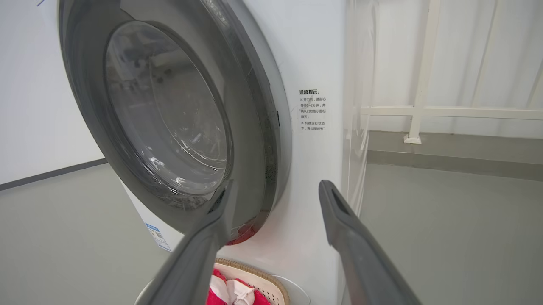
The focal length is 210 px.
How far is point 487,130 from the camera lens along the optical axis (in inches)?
37.77

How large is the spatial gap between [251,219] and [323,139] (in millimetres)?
165

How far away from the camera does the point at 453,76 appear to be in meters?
0.880

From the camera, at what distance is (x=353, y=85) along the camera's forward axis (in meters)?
0.250

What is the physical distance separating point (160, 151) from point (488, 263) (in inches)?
34.94

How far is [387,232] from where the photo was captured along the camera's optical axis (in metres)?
0.655

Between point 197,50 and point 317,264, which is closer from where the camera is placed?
point 197,50

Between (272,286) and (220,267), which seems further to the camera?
(220,267)

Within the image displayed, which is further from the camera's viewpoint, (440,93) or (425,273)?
(440,93)

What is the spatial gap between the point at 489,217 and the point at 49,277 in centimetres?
149.4

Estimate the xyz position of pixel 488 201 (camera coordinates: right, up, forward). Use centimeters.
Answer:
(76.3, -18.1, 69.6)

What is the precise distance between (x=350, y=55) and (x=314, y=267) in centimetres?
34.3

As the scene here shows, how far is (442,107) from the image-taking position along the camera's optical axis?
0.891 m

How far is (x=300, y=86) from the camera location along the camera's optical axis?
234 millimetres

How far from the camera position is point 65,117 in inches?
51.77

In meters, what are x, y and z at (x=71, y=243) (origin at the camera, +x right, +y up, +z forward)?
(-0.821, -0.384, 0.819)

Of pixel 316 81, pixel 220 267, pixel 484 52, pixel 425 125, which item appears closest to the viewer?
pixel 316 81

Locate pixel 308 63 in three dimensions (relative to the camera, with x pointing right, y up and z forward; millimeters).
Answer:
(40, 92, 220)

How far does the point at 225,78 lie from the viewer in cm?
22.9

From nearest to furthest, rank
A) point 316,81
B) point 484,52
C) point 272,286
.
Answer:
point 316,81, point 272,286, point 484,52

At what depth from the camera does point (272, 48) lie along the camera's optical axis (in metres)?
0.230

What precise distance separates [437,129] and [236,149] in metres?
1.189

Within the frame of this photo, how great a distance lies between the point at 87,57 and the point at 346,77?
44.4 centimetres
